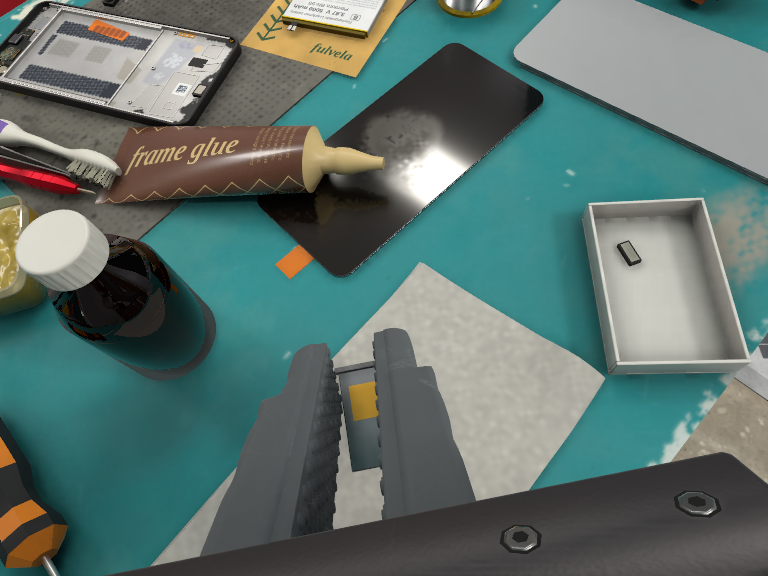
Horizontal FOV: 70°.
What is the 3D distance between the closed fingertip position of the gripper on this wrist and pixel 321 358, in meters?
0.02

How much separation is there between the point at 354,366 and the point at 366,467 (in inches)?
1.32

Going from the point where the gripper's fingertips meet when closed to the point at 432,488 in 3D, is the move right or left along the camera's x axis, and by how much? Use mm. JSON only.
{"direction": "right", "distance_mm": 17}

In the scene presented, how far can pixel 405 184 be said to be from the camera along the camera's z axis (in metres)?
0.29

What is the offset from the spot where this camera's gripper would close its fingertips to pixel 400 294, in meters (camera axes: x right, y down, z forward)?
(0.017, -0.024, 0.079)

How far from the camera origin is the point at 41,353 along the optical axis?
27.1 cm

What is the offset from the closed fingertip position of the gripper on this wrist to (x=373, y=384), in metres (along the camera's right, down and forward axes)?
(0.005, 0.006, 0.004)

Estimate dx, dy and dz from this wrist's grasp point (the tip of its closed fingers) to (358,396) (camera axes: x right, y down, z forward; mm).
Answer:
(0, 9, 3)

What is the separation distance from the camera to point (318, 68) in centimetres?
33.6

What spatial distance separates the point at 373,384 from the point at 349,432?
0.02 metres

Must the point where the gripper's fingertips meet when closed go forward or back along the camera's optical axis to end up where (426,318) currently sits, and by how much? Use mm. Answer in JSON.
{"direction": "forward", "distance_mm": 73}

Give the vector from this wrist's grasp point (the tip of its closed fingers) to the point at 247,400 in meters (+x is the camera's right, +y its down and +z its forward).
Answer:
(-0.053, 0.024, 0.066)

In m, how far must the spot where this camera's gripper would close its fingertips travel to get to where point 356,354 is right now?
0.07

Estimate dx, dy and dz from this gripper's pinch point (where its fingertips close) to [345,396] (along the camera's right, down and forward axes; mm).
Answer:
(-4, 10, 3)

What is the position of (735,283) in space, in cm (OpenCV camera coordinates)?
(16.0, -0.2, 24.9)

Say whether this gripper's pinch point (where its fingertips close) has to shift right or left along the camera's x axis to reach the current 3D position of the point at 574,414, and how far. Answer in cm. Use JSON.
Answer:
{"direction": "right", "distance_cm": 8.9}

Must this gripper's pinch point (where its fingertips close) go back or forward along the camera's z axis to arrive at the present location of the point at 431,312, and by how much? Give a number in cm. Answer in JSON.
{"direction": "forward", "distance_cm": 7.4}

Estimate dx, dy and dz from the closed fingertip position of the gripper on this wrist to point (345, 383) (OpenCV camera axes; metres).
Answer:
(-0.004, 0.005, 0.005)

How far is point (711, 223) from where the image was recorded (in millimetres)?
263
